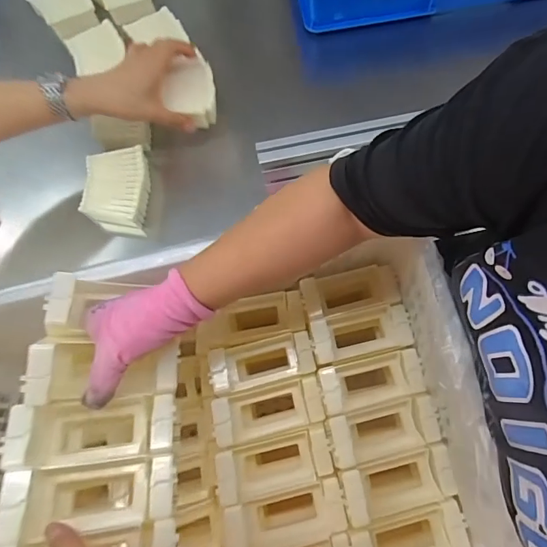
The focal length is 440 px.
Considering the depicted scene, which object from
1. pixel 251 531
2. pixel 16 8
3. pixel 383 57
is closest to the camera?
pixel 251 531

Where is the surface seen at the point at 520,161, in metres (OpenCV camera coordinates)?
(0.132, -0.060, 0.218)

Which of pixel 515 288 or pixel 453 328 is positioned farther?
pixel 453 328

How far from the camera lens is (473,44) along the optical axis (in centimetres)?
74.7

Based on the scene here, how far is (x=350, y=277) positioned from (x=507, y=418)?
0.970ft

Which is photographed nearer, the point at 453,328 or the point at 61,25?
the point at 453,328

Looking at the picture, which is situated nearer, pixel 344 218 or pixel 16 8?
pixel 344 218

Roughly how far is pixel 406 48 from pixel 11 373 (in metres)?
0.795

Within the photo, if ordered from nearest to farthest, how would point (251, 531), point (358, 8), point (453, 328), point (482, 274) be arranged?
point (482, 274) < point (453, 328) < point (251, 531) < point (358, 8)

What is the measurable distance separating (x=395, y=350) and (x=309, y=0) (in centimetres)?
54.2

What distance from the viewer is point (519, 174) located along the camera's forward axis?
0.222 meters

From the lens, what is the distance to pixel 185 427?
0.588 metres

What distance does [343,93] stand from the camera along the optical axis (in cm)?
82.6

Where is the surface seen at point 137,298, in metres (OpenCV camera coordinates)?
(-0.116, 0.020, 0.394)

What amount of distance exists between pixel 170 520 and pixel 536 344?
12.78 inches

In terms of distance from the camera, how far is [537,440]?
26.0cm

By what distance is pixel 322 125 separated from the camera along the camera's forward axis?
87.0cm

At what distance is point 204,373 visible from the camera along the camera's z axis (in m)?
0.616

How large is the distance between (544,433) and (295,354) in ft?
1.013

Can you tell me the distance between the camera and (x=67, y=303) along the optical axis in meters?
0.414

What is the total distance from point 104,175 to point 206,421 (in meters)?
0.362

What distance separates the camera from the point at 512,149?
0.219 m

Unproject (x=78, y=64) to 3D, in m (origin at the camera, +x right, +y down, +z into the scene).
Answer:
(-0.316, -0.344, 0.726)
